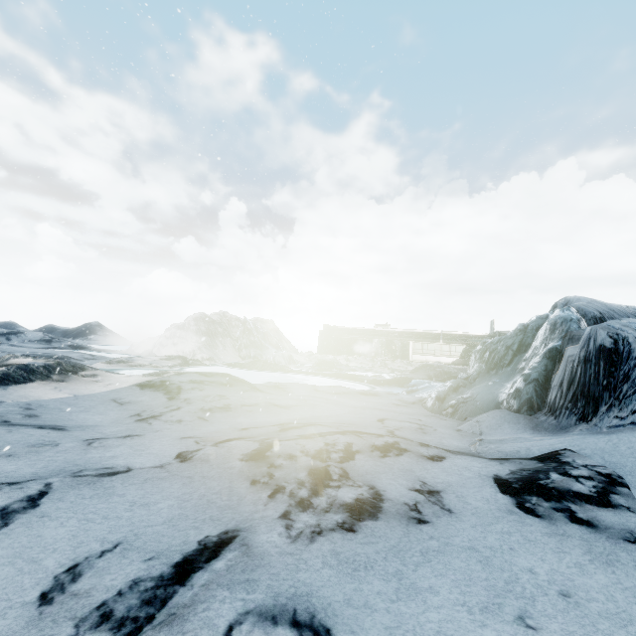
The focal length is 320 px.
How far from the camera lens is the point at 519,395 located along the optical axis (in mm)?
9680

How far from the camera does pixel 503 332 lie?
43.0m

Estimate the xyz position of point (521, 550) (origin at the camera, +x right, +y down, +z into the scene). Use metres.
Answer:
(2.20, 2.52, 3.45)

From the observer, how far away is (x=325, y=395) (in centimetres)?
1481

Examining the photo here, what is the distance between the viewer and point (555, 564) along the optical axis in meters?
3.23

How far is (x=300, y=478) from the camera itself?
15.0 feet

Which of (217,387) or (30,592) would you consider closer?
(30,592)

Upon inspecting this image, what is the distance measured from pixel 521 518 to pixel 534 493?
66 cm

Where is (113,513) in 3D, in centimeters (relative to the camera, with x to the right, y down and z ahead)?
(-244, 234, 380)

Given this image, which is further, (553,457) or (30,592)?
(553,457)

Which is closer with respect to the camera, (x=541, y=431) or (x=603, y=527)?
(x=603, y=527)

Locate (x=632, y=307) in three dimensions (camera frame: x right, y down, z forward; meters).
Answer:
(12.87, -0.43, 13.02)

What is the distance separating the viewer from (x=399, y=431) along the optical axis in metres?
8.23

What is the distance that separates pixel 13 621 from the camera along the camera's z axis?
2.34 metres

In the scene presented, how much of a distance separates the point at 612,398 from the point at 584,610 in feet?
20.1

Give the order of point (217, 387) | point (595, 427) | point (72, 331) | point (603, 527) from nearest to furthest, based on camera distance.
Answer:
1. point (603, 527)
2. point (595, 427)
3. point (217, 387)
4. point (72, 331)

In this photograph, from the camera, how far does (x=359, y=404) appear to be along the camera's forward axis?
42.9 feet

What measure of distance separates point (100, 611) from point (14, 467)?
3.64 metres

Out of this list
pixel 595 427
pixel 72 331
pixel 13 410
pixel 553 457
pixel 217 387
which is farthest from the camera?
pixel 72 331

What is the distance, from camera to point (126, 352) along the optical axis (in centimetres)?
3494

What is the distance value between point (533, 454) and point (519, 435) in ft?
7.27

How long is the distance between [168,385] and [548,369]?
12.9 meters

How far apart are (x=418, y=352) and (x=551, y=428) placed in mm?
37510
